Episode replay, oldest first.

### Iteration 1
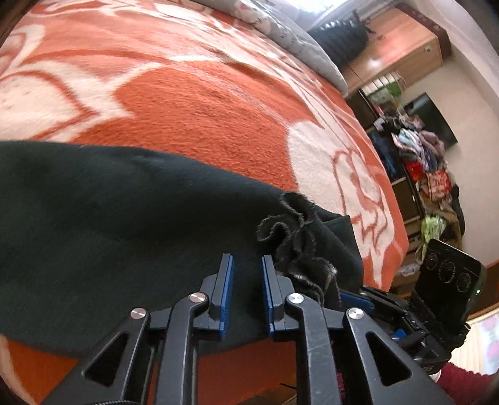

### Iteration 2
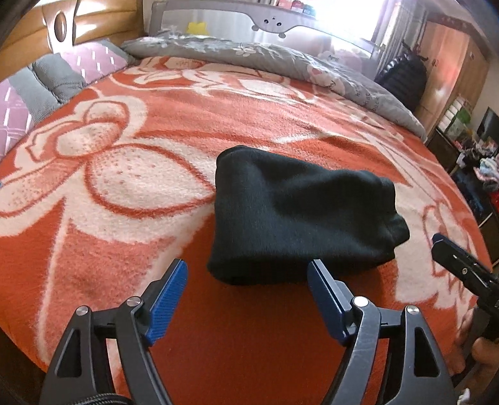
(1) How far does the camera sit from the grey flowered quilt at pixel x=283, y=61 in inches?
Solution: about 30.4 inches
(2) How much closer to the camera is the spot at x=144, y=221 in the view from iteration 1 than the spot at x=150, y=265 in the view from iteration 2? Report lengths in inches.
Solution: 2.5 inches
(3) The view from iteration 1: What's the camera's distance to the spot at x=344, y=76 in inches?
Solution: about 72.9 inches
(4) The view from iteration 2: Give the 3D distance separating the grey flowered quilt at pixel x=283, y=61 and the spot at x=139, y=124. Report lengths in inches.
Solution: about 30.3 inches
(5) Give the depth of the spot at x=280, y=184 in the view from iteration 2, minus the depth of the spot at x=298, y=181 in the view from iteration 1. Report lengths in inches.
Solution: -3.5 inches
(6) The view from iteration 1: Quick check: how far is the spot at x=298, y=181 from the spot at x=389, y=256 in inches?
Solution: about 15.6 inches
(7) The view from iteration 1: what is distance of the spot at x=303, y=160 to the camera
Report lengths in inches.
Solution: about 13.5 inches
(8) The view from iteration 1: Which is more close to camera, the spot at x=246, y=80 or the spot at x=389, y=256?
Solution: the spot at x=246, y=80
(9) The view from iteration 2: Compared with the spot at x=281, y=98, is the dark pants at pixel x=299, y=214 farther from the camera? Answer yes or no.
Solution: no
